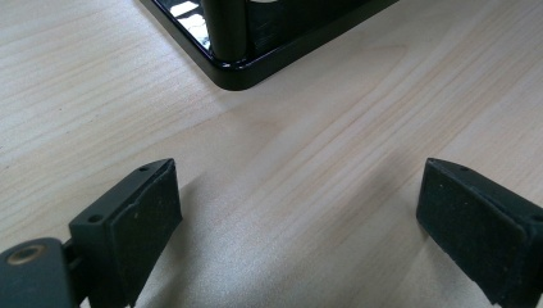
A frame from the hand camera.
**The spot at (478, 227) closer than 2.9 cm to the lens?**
no

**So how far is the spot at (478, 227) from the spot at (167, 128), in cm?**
Around 10.9 cm, point to point.

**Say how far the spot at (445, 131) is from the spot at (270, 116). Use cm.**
That's roughly 7.4 cm.

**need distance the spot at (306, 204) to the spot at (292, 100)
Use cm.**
Around 4.7 cm, point to point.

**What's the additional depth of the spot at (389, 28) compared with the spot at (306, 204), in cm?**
The spot at (389, 28) is farther by 4.4 cm.

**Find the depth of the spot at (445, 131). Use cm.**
Estimated at 11.7 cm.

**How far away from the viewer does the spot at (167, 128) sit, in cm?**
Somewhere near 11.6 cm.

